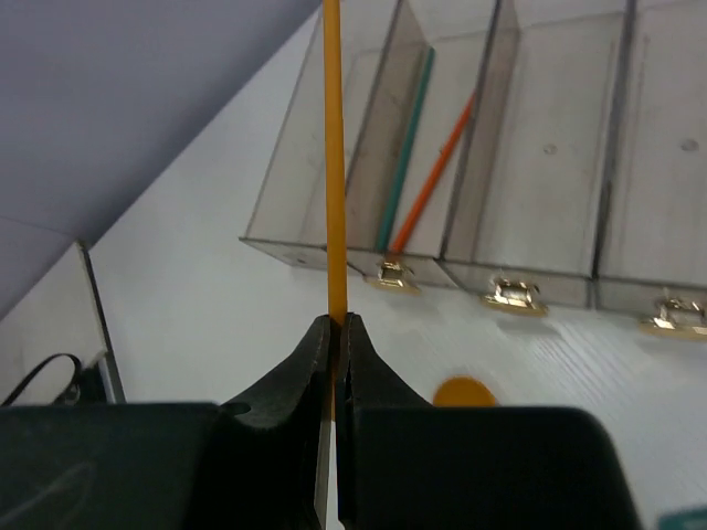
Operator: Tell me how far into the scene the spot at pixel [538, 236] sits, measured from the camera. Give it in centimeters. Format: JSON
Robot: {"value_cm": 28.8}
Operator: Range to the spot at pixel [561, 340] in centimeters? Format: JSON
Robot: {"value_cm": 26.3}
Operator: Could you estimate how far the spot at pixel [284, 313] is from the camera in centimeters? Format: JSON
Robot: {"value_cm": 36.8}
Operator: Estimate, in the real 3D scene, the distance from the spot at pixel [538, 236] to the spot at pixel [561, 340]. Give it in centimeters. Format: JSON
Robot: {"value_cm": 7.0}
